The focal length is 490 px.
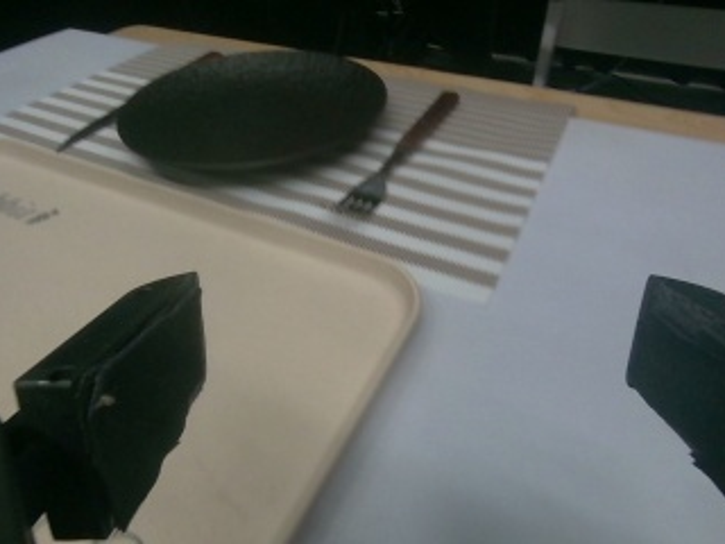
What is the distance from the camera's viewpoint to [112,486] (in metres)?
0.064

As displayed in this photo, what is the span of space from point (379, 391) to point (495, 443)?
0.052 metres

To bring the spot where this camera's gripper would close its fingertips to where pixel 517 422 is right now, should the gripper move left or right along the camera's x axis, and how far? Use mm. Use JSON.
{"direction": "right", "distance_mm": 55}

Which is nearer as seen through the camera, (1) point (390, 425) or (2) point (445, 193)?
(1) point (390, 425)

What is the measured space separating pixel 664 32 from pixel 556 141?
55.04 inches

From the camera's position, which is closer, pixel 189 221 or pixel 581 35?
pixel 189 221

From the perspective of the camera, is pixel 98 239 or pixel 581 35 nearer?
pixel 98 239

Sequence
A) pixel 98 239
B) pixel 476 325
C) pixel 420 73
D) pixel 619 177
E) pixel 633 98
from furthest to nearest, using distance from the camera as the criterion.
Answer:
pixel 633 98
pixel 420 73
pixel 619 177
pixel 98 239
pixel 476 325

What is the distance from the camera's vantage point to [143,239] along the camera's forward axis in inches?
11.62

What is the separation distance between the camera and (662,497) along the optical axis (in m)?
0.179

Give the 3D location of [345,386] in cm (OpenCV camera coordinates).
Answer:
(-0.7, 5.0, 21.6)

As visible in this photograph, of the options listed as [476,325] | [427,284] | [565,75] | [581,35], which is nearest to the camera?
[476,325]

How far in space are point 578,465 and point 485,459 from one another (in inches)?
1.39

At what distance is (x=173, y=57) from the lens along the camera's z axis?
0.529m

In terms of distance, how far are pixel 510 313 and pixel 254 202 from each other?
0.176 metres

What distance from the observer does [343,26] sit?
152.4 centimetres

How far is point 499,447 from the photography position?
0.641 ft

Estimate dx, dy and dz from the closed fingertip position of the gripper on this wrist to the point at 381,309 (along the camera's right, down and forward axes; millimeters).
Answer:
(0, 12, 136)

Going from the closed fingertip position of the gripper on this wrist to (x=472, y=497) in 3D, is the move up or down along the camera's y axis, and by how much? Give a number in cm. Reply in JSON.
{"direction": "down", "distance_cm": 7.7}

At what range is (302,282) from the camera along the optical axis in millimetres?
264

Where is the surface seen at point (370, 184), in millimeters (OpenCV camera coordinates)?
(6, -59, 331)

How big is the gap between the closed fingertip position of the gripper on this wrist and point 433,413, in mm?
111

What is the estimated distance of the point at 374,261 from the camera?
0.260m

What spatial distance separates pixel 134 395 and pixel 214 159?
295mm

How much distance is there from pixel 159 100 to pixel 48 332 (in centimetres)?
23.8

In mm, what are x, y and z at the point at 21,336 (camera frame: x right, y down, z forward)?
(-168, 32, 243)

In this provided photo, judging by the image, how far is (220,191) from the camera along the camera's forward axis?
33.4cm
